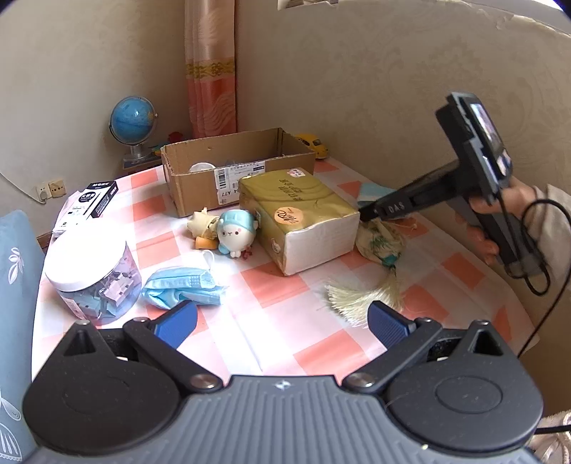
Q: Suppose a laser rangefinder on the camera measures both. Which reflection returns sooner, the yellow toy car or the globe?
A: the yellow toy car
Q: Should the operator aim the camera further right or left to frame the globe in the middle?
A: left
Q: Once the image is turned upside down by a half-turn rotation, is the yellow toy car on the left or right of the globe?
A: left
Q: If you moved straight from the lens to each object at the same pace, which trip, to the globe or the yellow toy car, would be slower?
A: the globe
